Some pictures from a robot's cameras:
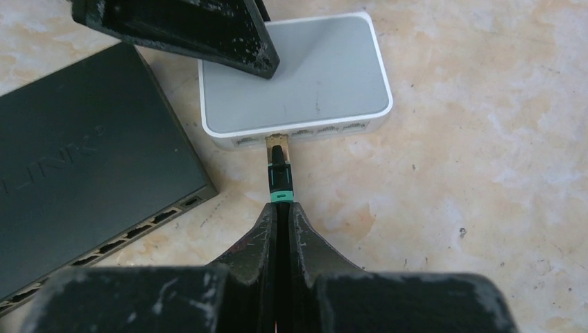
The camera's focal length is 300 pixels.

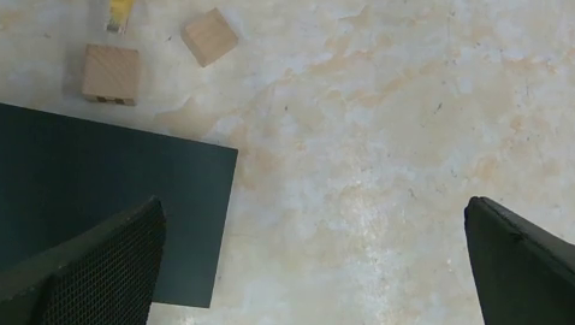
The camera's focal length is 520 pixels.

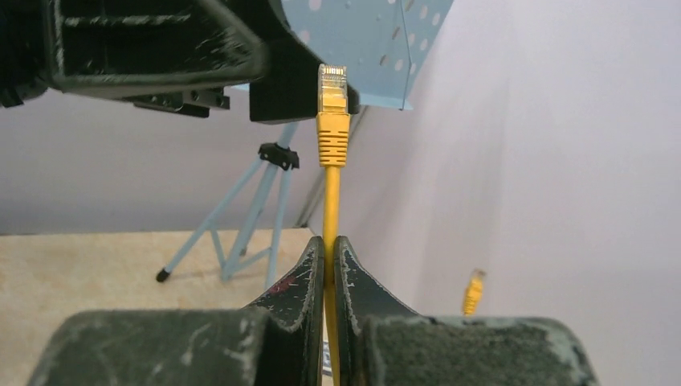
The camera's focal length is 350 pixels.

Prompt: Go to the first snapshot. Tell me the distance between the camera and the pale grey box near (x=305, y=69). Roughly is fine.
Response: ~17 cm

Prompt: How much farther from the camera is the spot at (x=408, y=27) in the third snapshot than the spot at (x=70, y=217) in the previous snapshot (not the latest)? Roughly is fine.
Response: 23 cm

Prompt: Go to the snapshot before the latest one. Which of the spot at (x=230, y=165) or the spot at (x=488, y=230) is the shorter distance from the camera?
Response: the spot at (x=488, y=230)

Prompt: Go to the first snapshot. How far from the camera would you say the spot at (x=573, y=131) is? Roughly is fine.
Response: ~18 cm

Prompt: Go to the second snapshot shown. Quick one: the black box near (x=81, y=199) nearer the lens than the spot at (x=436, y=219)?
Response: yes

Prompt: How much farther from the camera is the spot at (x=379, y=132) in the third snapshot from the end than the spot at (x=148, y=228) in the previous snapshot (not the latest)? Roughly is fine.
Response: 4 cm

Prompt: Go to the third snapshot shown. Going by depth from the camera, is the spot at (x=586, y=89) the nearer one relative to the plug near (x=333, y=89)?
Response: no

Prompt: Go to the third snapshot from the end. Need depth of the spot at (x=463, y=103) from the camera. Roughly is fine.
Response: ~19 cm

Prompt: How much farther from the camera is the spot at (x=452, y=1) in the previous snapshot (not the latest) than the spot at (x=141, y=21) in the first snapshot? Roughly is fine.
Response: 28 cm

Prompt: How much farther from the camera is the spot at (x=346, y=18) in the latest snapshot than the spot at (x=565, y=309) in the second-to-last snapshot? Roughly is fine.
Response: 37 cm

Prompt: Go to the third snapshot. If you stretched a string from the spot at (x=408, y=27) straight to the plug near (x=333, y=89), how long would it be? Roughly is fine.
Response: ~46 cm

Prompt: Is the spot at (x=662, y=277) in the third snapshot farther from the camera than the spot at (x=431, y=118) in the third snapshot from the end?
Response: yes

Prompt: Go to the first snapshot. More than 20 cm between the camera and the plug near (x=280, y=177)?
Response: no

